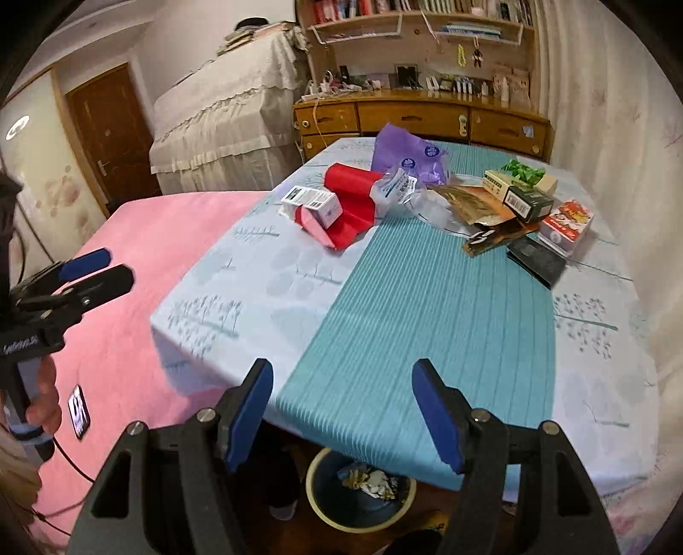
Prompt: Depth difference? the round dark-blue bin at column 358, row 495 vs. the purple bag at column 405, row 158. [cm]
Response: 20.4 cm

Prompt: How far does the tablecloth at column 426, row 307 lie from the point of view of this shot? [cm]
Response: 23.8 cm

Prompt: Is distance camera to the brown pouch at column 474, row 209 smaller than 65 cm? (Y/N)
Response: Y

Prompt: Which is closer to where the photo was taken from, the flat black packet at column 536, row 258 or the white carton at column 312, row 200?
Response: the flat black packet

